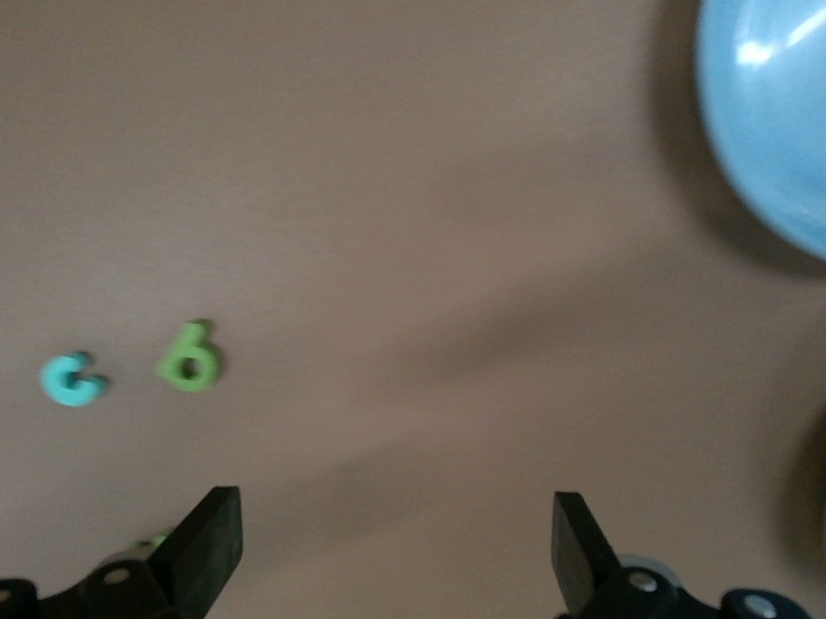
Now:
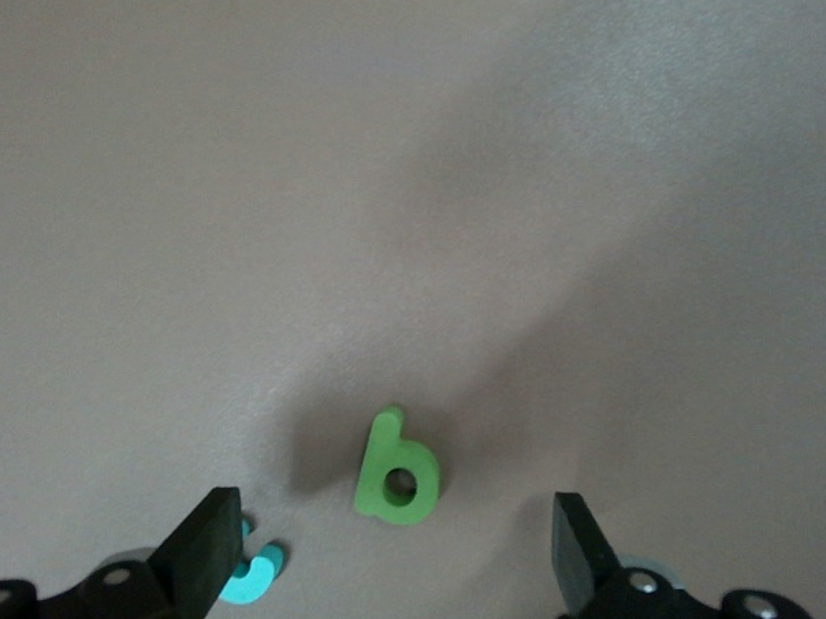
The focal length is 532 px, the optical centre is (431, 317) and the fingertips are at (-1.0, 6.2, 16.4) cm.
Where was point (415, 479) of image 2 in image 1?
[199, 367]
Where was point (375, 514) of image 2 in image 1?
[168, 380]
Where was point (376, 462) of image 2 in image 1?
[176, 350]
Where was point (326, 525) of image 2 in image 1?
[136, 376]
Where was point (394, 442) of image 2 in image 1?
[191, 342]
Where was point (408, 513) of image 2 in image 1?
[191, 384]
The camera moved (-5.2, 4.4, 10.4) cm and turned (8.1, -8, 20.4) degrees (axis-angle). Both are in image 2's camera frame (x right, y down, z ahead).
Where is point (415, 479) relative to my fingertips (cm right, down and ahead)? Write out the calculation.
Match in image 1: (199, 367)
Lens distortion: small
Corrected for the turn = (199, 367) rotated by (-8.1, 8, -20.4) degrees = (320, 504)
Shift in x = 320 - 415 = -95 px
Pixels from centre = 320 - 431 = -111 px
Depth = (focal length × move right - pixels from centre × move ahead) / shift = (532 × (-5.2) - (-111) × 10.4) / (-95) = (-2766.4 - (-1154.4)) / (-95) = -1612 / (-95) = 17.0 cm
Right of the camera = (x - centre x) × depth / focal length = (415 - 431) × 17.0 / 532 = -0.5 cm
Down from the camera = (y - centre y) × depth / focal length = (479 - 317) × 17.0 / 532 = 5.2 cm
Offset = (right, down, depth) - fingertips = (-0.5, 5.2, 17.0) - (-1.0, 6.2, 16.4) = (0.5, -1.0, 0.6) cm
Between the fingers? maybe
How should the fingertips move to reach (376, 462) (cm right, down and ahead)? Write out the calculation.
Match in image 1: (176, 350)
Lens distortion: small
Corrected for the turn = (176, 350) rotated by (-8.1, 8, -20.4) degrees = (294, 494)
Shift in x = 294 - 376 = -82 px
Pixels from centre = 294 - 431 = -137 px
Depth = (focal length × move right - pixels from centre × move ahead) / shift = (532 × (-5.2) - (-137) × 10.4) / (-82) = (-2766.4 - (-1424.8)) / (-82) = -1341.6 / (-82) = 16.4 cm
Right of the camera = (x - centre x) × depth / focal length = (376 - 431) × 16.4 / 532 = -1.7 cm
Down from the camera = (y - centre y) × depth / focal length = (462 - 317) × 16.4 / 532 = 4.5 cm
Offset = (right, down, depth) - fingertips = (-1.7, 4.5, 16.4) - (-1.0, 6.2, 16.4) = (-0.7, -1.7, 0.0) cm
Between the fingers? maybe
